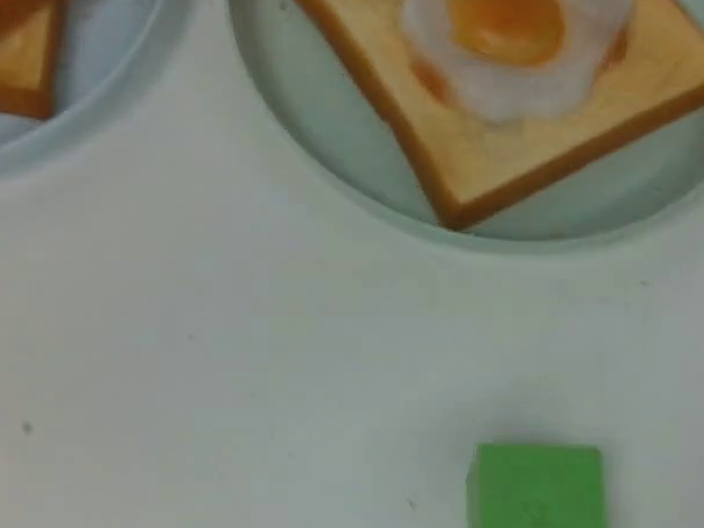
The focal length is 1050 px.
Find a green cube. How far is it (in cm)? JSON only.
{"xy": [535, 488], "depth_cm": 28.3}
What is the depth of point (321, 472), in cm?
31.2
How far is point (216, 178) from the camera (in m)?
0.34
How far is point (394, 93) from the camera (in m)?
0.34
